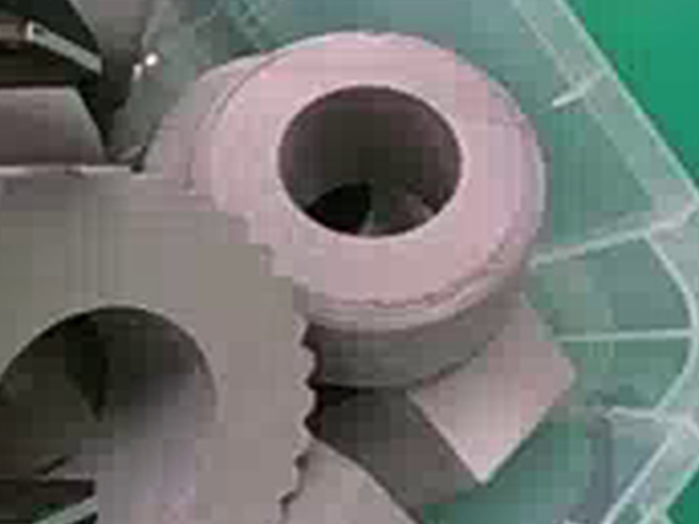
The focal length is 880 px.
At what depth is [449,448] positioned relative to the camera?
0.882 feet

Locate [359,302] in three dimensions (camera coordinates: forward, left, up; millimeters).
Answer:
(223, -3, -10)

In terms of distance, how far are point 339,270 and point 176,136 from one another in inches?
2.50

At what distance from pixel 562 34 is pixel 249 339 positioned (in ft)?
0.39

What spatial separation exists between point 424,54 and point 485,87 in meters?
0.02

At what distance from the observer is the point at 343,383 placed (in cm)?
25.1

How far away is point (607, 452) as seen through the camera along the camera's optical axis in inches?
10.03

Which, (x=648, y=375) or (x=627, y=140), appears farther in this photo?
(x=648, y=375)

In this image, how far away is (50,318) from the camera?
0.587ft

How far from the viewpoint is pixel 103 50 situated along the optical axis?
0.25 metres

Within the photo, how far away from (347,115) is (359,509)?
113 millimetres

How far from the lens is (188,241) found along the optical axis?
0.20 metres

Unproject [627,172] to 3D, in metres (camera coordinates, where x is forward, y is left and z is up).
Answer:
(0.250, -0.082, 0.026)

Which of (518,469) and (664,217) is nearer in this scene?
(664,217)

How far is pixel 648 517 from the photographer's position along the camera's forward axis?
23.4 centimetres

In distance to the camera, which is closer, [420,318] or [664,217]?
[420,318]

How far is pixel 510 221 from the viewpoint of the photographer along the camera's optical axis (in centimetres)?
23.3

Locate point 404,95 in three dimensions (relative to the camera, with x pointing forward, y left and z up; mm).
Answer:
(250, -16, 47)

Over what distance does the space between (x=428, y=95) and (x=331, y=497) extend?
0.11 m

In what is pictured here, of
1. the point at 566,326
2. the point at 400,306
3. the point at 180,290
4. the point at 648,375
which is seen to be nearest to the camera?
the point at 180,290

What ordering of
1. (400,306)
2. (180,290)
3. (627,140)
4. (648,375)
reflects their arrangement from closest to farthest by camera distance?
(180,290), (400,306), (627,140), (648,375)

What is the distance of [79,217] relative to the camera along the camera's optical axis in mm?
181
